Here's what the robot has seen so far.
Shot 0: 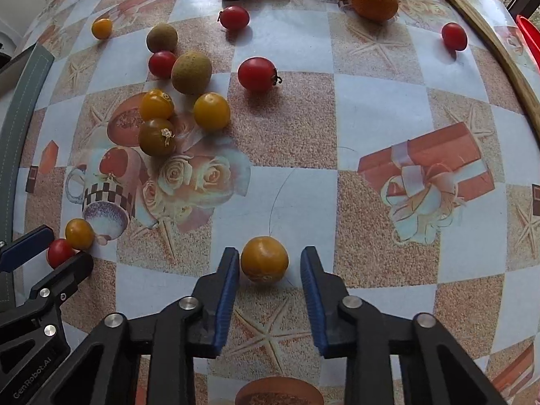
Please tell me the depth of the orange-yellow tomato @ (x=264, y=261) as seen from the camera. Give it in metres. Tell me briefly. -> Maybe 0.111 meters.
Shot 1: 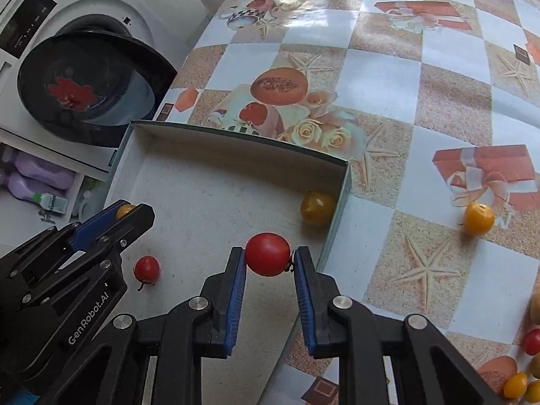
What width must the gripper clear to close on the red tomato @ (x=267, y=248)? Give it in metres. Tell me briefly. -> 0.022 meters, roughly.
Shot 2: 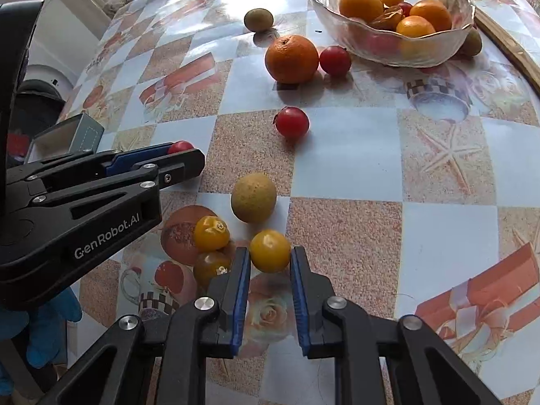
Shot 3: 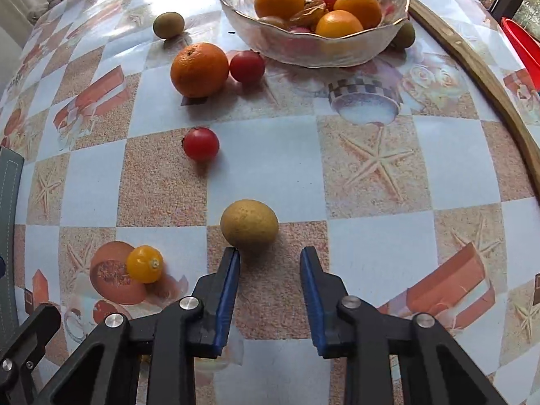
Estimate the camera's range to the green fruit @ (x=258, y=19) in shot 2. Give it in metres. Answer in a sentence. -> I'd say 0.192 meters.
